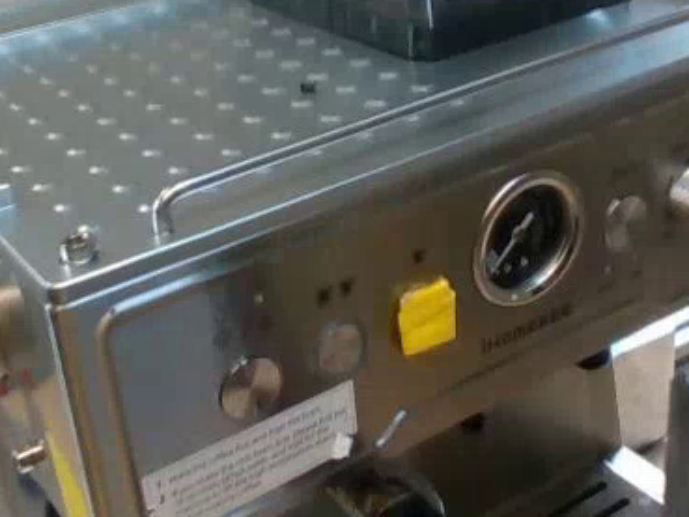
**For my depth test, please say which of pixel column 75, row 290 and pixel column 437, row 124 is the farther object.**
pixel column 437, row 124

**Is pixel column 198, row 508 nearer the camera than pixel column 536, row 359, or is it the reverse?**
pixel column 198, row 508

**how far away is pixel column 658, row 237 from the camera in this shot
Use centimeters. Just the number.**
40.2

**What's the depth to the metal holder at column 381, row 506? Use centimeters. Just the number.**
38.2

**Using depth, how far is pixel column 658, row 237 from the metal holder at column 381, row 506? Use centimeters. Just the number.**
13.4

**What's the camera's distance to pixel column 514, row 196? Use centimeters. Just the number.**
35.5

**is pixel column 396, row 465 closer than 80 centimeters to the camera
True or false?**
true

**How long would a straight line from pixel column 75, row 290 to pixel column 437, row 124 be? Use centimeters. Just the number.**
12.5

